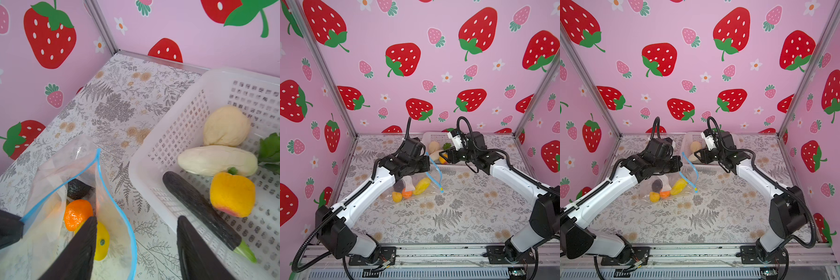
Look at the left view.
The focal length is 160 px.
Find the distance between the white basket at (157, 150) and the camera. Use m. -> 0.288
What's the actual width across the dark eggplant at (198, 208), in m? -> 0.027
